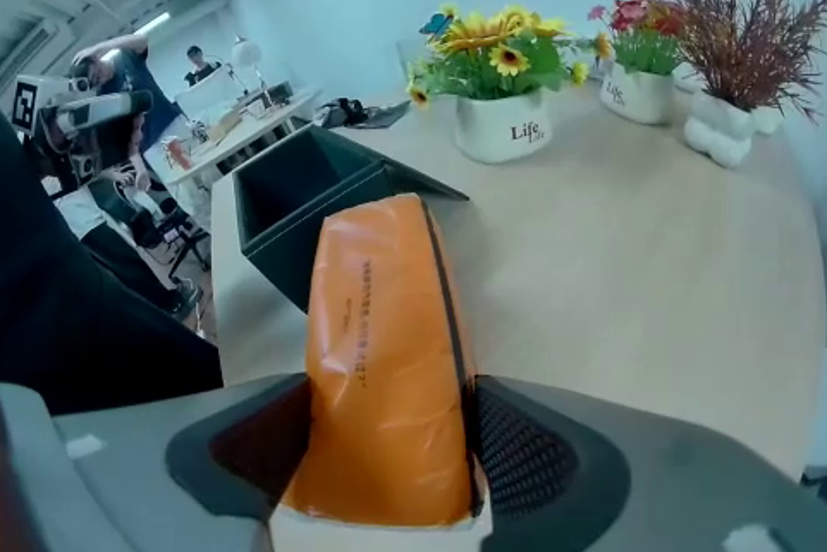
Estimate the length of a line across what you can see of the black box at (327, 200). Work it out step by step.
True size ≈ 12.5 cm
Endpoints: (247, 257), (388, 158)
Size in the image = sqrt((388 - 247)^2 + (257 - 158)^2) = 172 px
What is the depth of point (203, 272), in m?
1.798
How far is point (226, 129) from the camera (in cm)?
125.8
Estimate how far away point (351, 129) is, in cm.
53.8
